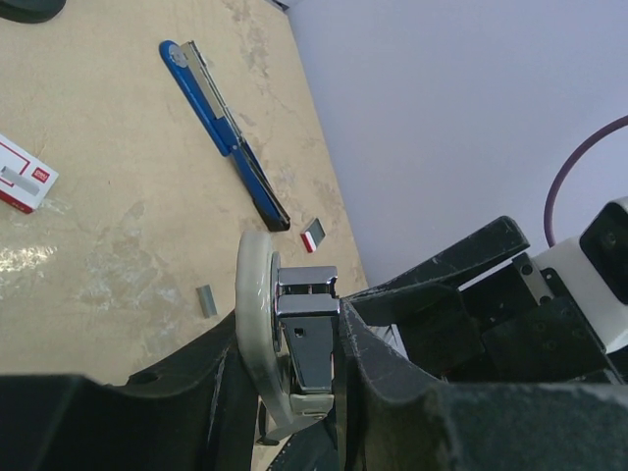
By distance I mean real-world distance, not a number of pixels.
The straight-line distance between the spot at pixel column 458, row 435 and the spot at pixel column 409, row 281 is 19 cm.
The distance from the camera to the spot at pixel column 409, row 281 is 21 cm.
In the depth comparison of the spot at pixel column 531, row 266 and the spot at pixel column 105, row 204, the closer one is the spot at pixel column 531, row 266.
